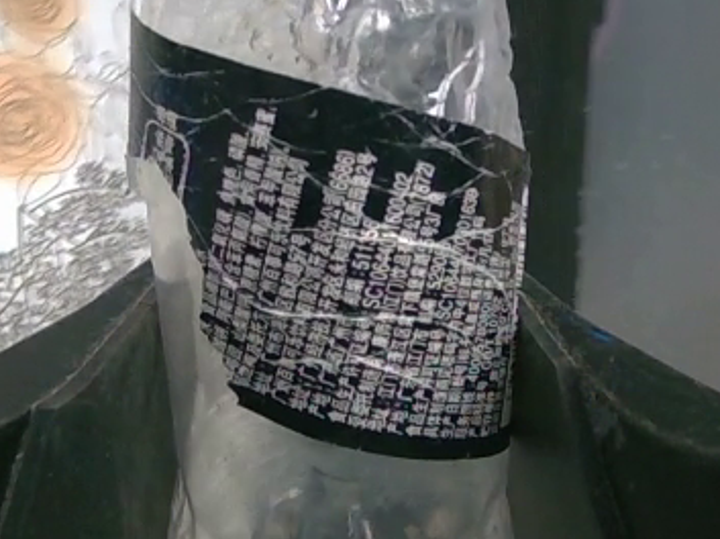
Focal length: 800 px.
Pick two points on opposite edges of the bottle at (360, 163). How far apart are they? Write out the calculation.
Real span ≈ 5.0 cm
Edges: (129, 163), (525, 163)
Span in pixels = 525 - 129 = 396 px
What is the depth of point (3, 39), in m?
0.256
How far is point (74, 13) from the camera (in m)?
0.270
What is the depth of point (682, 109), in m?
0.441
